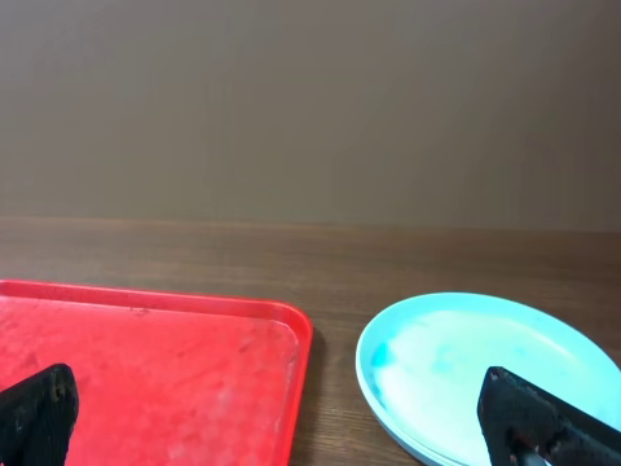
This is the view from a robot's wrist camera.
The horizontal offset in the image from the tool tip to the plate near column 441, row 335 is 5.7 inches to the right.
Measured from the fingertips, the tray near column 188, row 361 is 11.8 inches away.
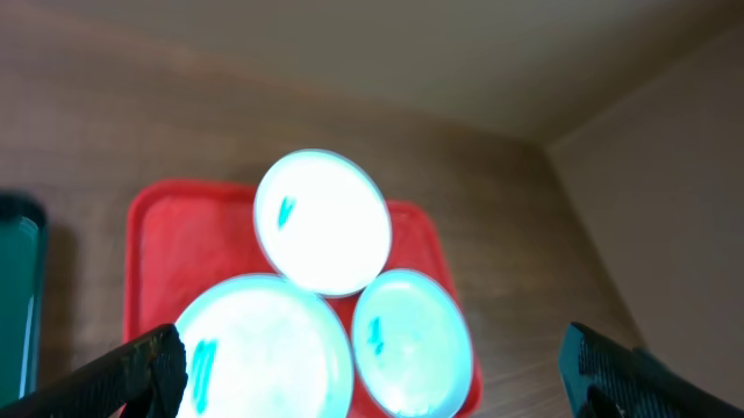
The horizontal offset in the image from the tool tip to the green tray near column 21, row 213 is 11.7 inches to the left.
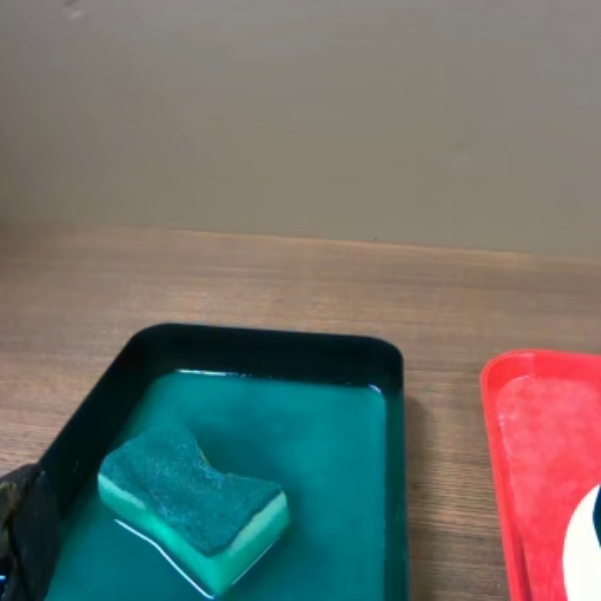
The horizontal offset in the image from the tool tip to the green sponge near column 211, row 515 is 2.1 inches to the left.
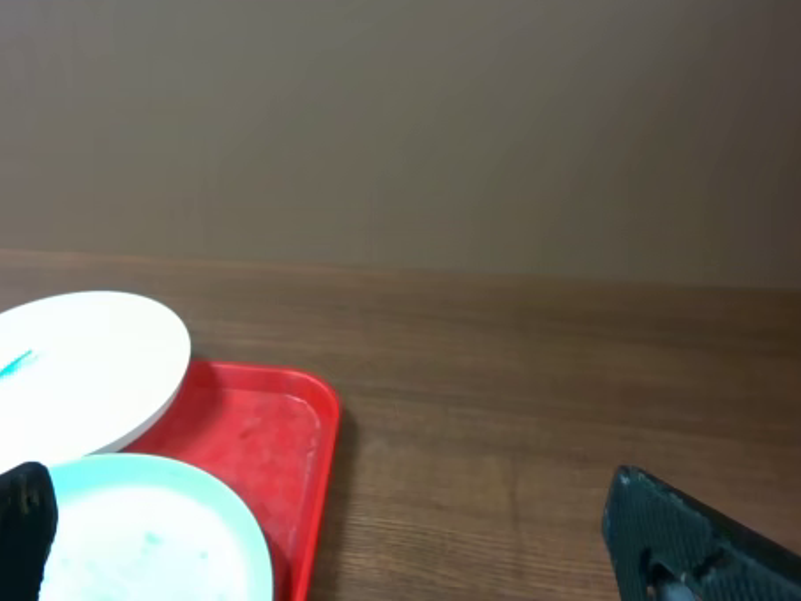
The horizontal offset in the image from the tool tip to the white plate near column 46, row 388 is 8.1 inches to the left.
